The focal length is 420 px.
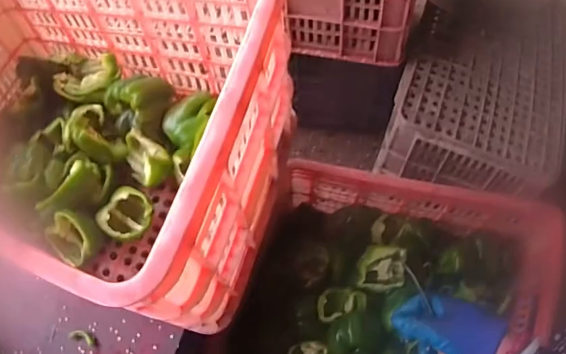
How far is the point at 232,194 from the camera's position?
0.366 m

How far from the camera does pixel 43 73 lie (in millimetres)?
563

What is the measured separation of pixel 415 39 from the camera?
0.776 metres

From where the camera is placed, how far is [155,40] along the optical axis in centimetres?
52.5

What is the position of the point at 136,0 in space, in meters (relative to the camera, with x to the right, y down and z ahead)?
(-0.180, -0.217, 0.459)

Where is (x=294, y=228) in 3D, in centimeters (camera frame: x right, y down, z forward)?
(2.2, 9.1, 73.8)

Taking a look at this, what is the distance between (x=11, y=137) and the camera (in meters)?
0.562

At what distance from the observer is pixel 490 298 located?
26.02 inches

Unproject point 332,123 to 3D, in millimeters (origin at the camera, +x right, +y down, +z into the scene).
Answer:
(124, -130, 1038)

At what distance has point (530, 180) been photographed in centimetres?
64.3

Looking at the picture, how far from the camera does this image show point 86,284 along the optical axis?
0.232m

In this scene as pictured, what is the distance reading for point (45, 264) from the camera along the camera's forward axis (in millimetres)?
238
